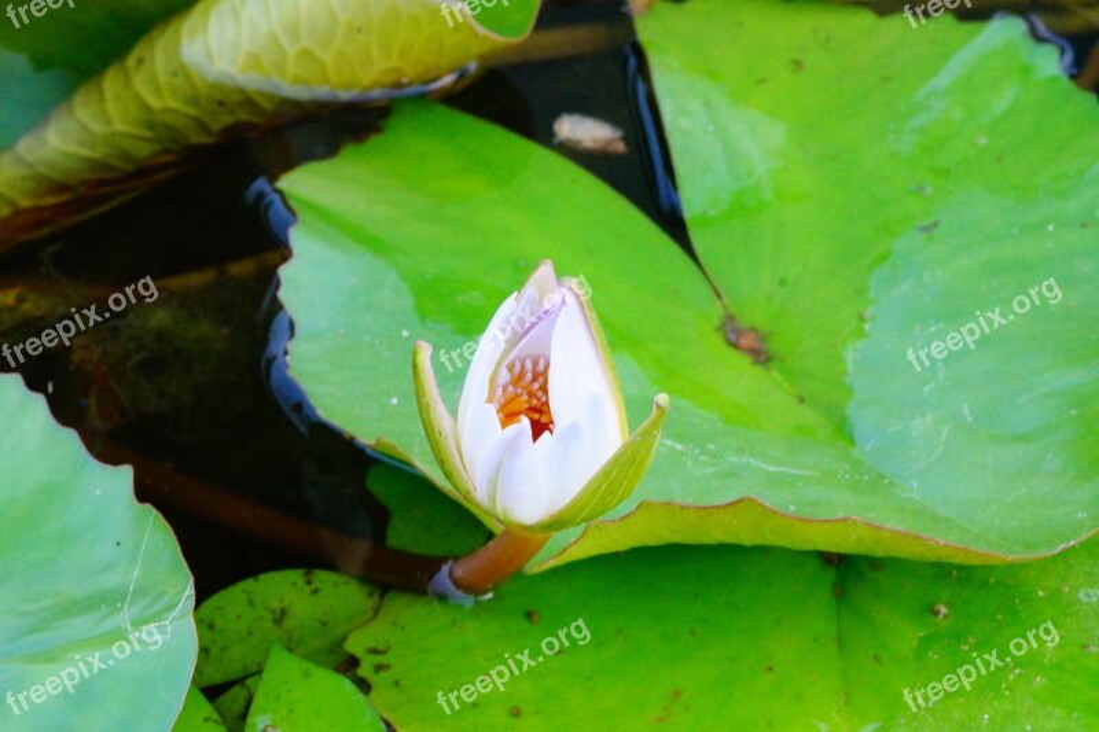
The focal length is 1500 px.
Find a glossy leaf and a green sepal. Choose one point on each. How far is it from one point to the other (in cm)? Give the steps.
Glossy leaf: pixel (279, 621), depth ≈ 42.4 cm
Green sepal: pixel (444, 434), depth ≈ 33.5 cm
Difference in the image plane ≈ 7.8 cm
Depth difference = 42.4 − 33.5 = 8.9 cm
Straight-line distance = √(difference in the image plane² + depth difference²) = √(7.8² + 8.9²) = 11.8 cm
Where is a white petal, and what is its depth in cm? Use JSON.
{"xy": [583, 381], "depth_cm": 32.8}
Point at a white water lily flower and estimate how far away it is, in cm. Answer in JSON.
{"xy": [539, 415], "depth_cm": 34.3}
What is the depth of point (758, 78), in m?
0.49
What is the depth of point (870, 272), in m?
0.44
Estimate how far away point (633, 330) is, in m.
0.43
